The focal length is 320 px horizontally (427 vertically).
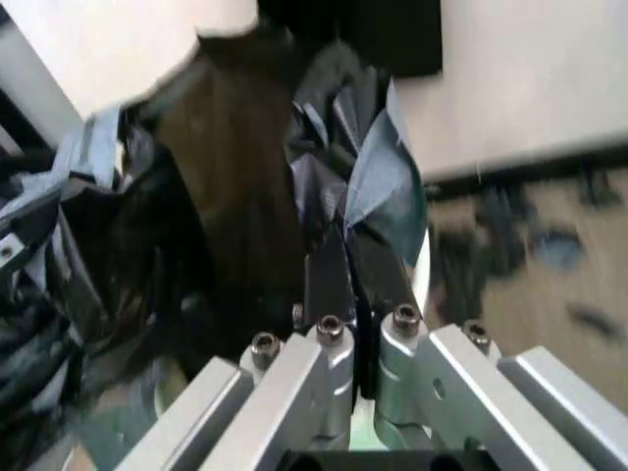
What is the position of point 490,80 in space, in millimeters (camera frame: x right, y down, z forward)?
(257, -168, 453)

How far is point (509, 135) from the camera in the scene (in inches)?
19.11

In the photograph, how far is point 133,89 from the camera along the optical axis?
623 mm

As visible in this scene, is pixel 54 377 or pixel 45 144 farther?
pixel 45 144

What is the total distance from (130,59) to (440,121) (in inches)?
22.03

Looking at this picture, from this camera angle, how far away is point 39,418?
2.091 feet

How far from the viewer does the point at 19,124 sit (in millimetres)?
963

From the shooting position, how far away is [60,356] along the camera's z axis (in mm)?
655

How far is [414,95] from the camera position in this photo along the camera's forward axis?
49.2 centimetres

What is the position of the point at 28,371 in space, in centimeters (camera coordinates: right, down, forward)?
(-56.3, 20.0, 63.1)

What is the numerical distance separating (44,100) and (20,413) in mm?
672

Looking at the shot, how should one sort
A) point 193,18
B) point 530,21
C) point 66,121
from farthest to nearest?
point 66,121 > point 193,18 > point 530,21

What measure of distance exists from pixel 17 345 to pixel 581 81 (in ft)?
3.344

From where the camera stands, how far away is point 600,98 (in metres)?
0.428

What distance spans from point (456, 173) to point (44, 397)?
864 mm

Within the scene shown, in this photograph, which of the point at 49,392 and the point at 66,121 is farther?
the point at 66,121

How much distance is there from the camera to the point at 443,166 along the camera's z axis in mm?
542
